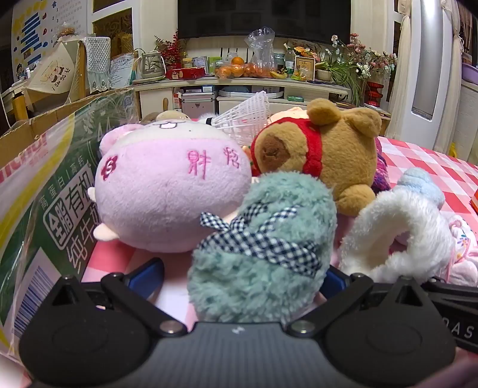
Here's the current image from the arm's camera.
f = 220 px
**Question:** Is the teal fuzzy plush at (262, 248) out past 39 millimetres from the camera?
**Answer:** yes

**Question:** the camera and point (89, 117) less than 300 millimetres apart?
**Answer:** yes

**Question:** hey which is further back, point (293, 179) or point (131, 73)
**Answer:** point (131, 73)

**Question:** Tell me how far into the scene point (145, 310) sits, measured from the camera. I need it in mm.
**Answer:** 68

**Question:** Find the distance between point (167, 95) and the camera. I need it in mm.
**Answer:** 1197

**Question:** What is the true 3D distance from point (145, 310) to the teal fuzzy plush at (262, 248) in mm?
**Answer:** 49

